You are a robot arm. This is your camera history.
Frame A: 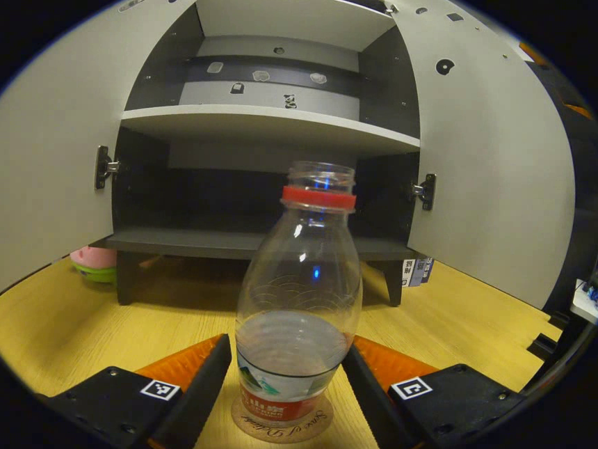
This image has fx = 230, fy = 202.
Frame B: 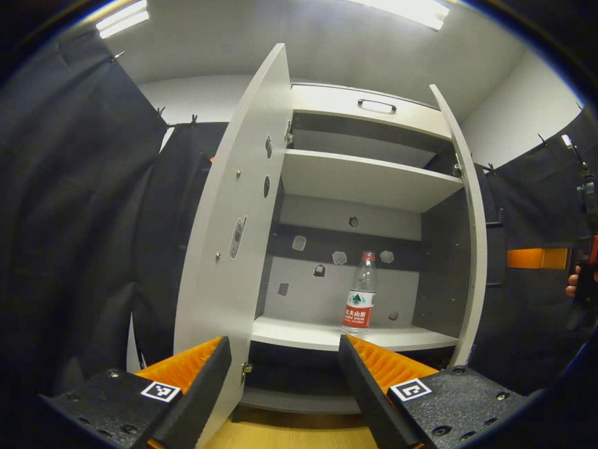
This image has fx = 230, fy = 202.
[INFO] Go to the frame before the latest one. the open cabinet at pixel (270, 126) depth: 12.4 inches
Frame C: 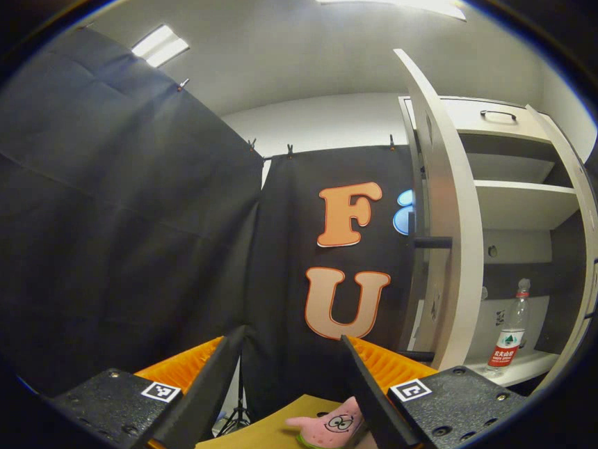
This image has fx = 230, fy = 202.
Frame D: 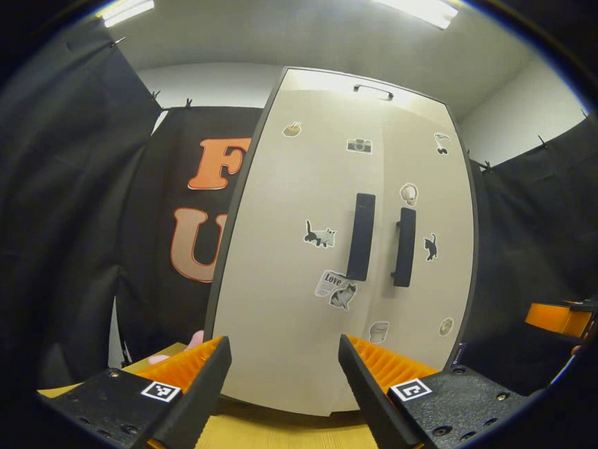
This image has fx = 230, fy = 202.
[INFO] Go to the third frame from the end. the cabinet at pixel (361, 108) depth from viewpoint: 20.3 inches
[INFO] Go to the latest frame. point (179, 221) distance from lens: 33.2 inches
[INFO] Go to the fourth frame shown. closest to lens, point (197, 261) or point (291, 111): point (291, 111)
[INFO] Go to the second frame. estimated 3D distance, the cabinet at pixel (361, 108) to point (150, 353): 55.3 inches
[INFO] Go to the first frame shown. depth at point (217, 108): 9.5 inches
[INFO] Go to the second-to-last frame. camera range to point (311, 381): 28.9 inches
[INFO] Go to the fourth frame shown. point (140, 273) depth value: 30.4 inches
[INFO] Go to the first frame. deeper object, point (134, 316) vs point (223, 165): point (223, 165)
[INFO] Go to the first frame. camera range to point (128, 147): 10.4 inches
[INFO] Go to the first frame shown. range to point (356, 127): 11.3 inches
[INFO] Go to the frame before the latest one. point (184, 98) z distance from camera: 21.4 inches
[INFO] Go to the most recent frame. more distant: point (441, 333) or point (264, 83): point (264, 83)
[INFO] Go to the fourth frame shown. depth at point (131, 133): 26.7 inches
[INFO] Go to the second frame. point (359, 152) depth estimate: 26.4 inches
